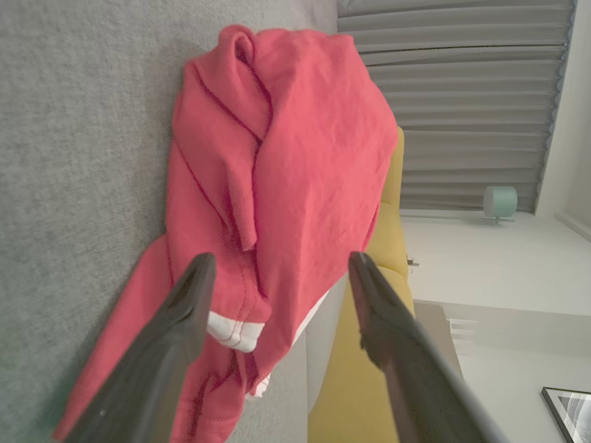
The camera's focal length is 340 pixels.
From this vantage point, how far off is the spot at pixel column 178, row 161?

It's about 12.9 centimetres away.

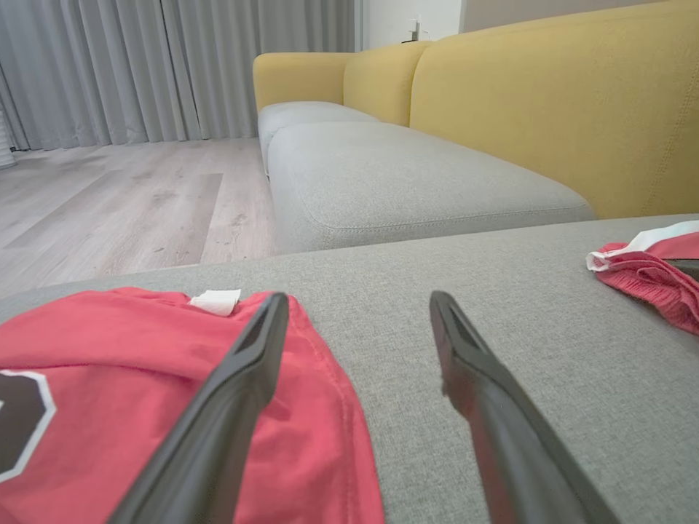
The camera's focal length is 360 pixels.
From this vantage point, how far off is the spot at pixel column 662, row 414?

It's about 17.1 centimetres away.

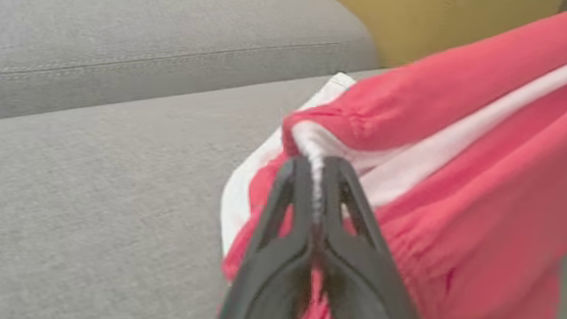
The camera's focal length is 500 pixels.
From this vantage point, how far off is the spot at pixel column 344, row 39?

It's about 62.7 centimetres away.

